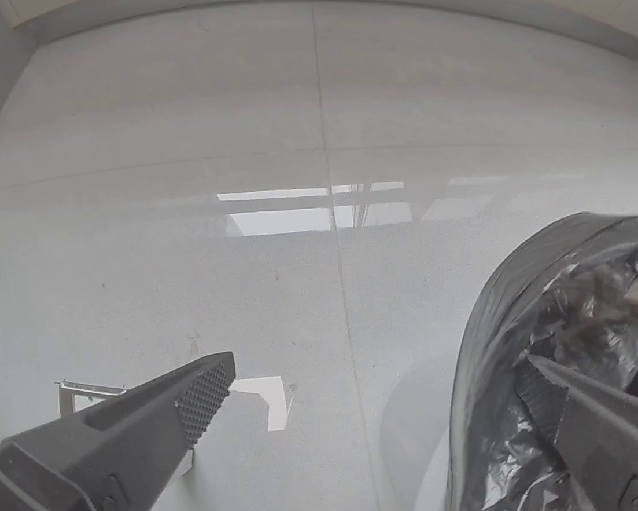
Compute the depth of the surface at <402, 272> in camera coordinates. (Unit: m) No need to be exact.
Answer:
0.38m
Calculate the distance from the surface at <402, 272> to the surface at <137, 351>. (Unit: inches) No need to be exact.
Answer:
14in
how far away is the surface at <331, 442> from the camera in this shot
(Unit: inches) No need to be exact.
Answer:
13in
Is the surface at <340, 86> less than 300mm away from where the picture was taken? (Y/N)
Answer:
N
